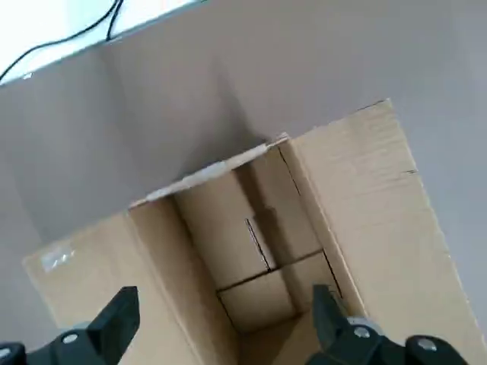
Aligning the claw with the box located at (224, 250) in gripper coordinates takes 33 millimeters to the left and 126 millimeters down.
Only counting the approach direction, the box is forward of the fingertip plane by 413 millimeters.
